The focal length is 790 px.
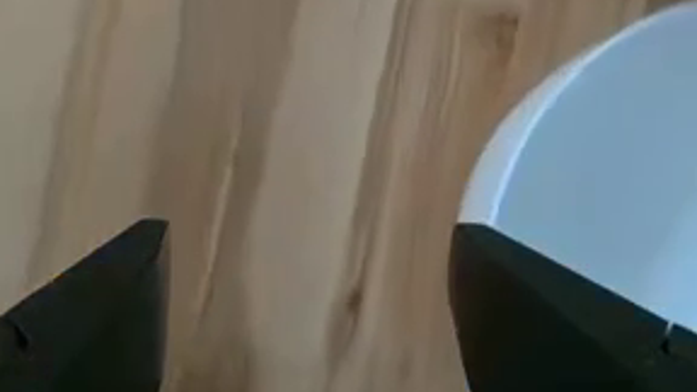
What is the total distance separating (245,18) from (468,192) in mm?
93

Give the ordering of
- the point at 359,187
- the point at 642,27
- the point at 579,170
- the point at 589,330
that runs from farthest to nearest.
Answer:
1. the point at 359,187
2. the point at 579,170
3. the point at 642,27
4. the point at 589,330

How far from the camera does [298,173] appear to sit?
0.26 metres

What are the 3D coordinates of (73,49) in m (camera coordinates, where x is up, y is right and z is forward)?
(0.046, -0.088, 0.239)

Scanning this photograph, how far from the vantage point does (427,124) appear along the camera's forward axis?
0.888ft

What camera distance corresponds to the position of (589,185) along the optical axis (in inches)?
9.87

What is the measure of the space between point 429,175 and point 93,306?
0.668ft

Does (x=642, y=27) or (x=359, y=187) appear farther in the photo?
(x=359, y=187)

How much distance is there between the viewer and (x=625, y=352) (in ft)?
0.25

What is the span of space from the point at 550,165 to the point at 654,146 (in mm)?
45

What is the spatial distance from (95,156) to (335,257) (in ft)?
0.28

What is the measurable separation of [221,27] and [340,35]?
0.04 m

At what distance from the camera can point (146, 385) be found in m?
0.09

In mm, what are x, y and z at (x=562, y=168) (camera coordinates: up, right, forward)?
(9, 61, 237)

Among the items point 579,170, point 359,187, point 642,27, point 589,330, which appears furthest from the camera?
point 359,187

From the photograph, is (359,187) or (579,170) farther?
(359,187)

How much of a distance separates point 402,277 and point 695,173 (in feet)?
0.33

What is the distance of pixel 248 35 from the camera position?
0.828 ft

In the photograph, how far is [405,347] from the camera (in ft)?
0.91

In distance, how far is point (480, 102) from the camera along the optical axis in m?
0.28

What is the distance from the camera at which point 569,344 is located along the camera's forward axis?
8.0 centimetres

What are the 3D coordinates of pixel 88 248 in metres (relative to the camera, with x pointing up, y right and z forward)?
(-0.017, -0.084, 0.246)

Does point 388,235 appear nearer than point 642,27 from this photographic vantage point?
No
